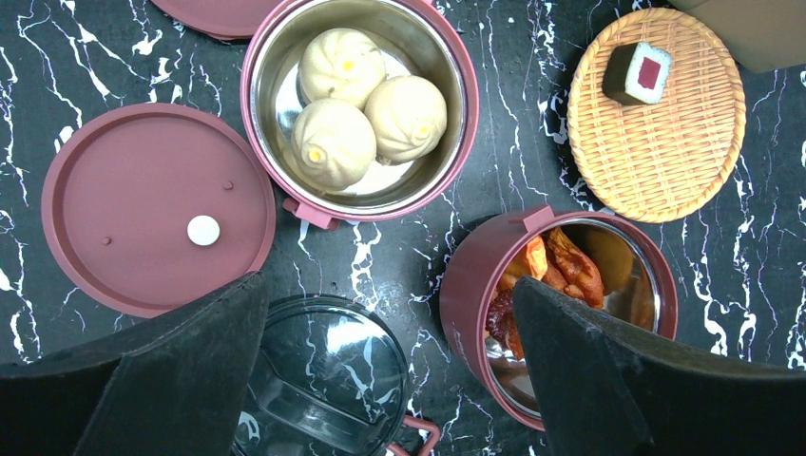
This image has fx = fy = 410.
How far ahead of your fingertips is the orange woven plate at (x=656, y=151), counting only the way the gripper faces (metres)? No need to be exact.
0.20 m.
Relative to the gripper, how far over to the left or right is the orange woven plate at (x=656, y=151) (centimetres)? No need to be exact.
Right by 23 cm.
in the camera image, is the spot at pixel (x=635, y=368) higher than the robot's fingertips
No.
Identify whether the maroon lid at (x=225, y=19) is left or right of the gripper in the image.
Left.
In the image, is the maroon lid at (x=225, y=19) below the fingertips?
No.
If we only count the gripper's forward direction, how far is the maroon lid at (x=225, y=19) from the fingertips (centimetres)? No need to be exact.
21 cm.
